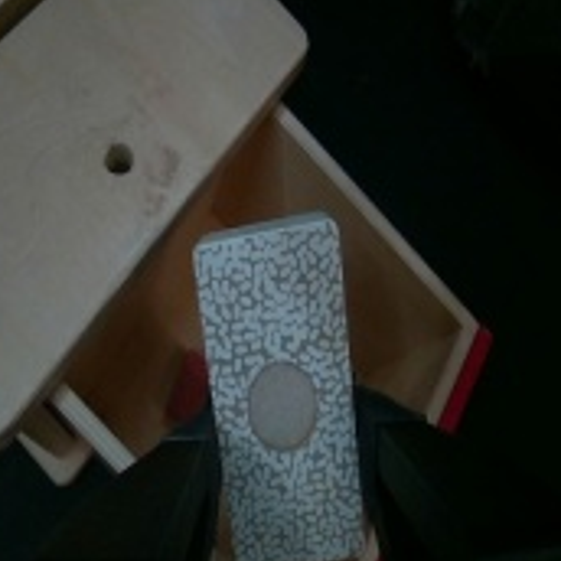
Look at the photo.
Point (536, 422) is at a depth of 296 millimeters.
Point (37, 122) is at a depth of 165 millimeters.
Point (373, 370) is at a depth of 265 millimeters.
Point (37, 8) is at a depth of 177 millimeters.
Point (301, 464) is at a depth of 125 millimeters.
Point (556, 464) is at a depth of 291 millimeters.
